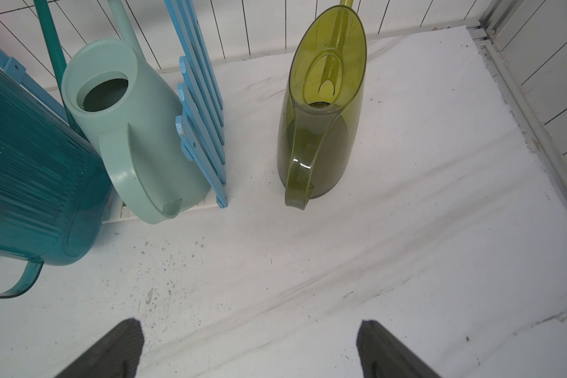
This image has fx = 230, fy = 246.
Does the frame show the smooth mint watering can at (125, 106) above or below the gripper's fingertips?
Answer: above
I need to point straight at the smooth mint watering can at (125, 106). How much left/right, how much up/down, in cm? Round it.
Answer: left 12cm and up 7cm
